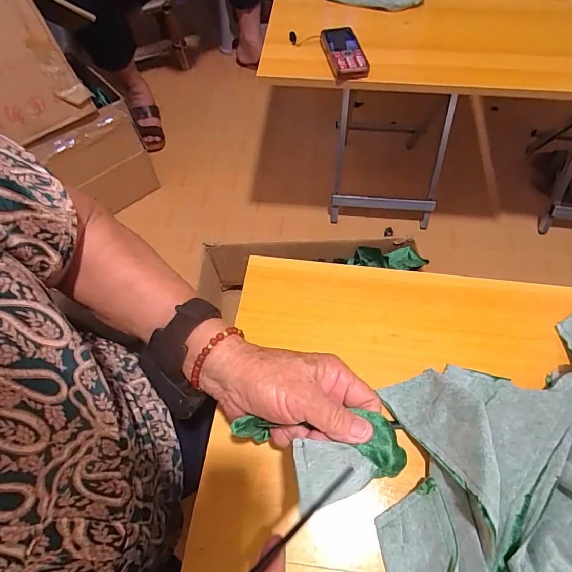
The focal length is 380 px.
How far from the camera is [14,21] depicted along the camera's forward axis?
0.803 m

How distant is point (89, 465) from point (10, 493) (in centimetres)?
6.2

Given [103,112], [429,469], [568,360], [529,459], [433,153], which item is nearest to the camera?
[529,459]

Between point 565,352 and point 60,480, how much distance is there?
458mm

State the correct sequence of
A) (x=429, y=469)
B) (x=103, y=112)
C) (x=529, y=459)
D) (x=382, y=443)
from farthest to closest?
1. (x=103, y=112)
2. (x=429, y=469)
3. (x=529, y=459)
4. (x=382, y=443)

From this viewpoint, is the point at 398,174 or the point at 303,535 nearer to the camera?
the point at 303,535

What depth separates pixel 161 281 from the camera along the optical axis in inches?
12.55

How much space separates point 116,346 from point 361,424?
0.318 meters

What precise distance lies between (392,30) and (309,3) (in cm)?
19.6

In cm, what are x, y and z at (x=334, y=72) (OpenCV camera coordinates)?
(8.1, -34.9, 63.2)

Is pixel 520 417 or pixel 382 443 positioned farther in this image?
pixel 520 417

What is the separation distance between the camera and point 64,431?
0.245 m

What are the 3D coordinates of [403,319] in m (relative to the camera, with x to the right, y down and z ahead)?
(0.129, 0.037, 0.409)

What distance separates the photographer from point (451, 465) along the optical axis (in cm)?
29.8

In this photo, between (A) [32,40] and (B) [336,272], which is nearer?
(B) [336,272]

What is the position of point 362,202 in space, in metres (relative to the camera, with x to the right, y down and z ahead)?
(0.220, -0.237, 1.084)

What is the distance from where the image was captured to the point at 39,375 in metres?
0.237

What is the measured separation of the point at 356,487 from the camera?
0.246 metres

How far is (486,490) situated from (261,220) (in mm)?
1063

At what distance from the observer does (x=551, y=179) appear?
1185 mm

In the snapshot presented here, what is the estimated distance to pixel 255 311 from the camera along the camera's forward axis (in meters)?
0.418

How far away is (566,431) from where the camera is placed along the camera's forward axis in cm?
30.5

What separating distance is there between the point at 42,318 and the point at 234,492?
0.696 ft
